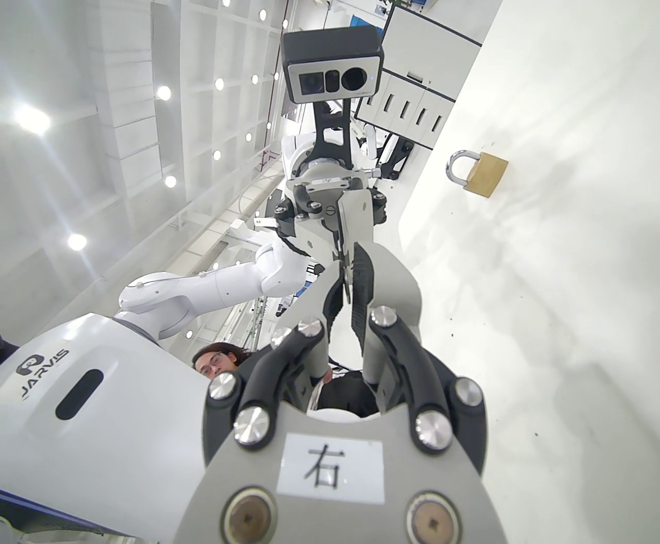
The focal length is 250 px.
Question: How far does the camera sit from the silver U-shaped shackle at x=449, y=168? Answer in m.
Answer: 0.289

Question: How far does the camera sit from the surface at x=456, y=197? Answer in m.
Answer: 0.367

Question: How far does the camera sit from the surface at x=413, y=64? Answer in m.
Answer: 1.477

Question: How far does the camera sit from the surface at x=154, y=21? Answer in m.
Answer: 2.651

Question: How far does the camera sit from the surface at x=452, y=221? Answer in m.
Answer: 0.357

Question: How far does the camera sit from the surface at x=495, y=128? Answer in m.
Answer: 0.306

